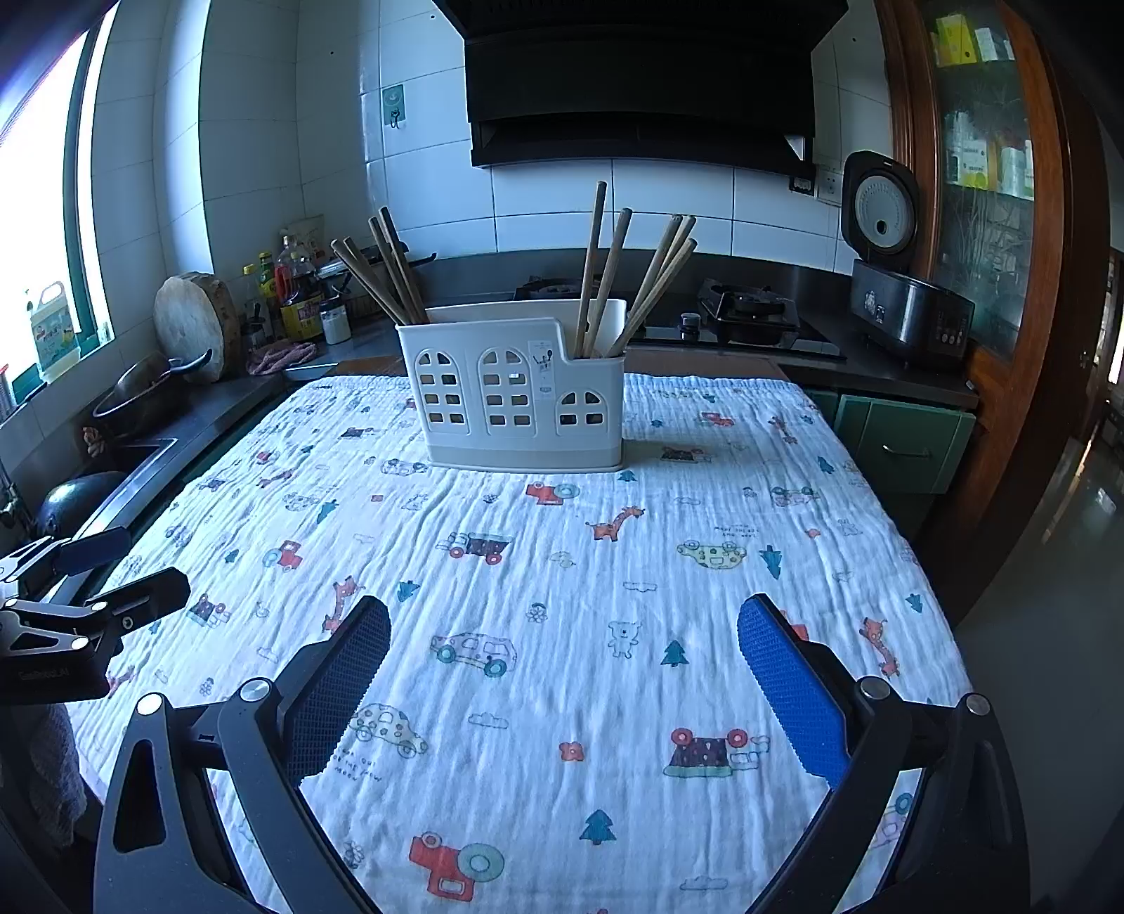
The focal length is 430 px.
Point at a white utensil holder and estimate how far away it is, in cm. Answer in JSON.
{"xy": [501, 394], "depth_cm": 35.2}
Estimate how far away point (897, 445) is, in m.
0.664
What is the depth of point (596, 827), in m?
0.153
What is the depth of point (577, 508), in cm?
34.2
